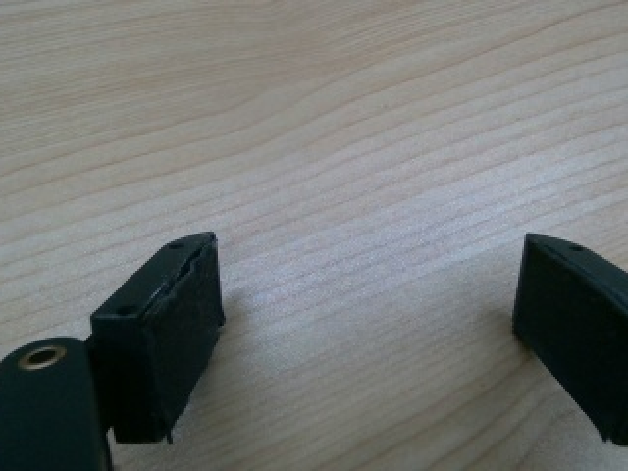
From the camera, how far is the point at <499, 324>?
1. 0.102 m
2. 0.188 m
1. 0.102 m
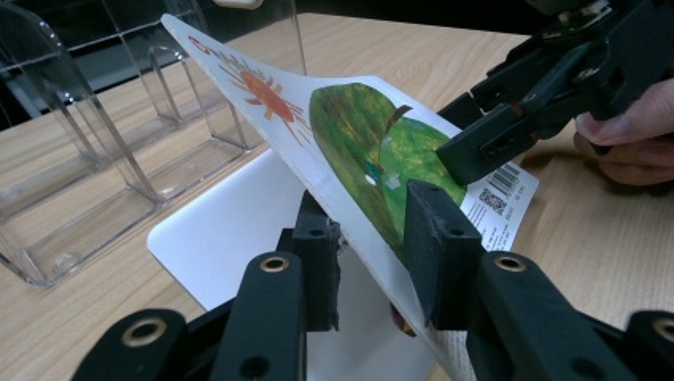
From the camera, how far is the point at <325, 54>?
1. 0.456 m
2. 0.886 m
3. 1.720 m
1. 0.456 m
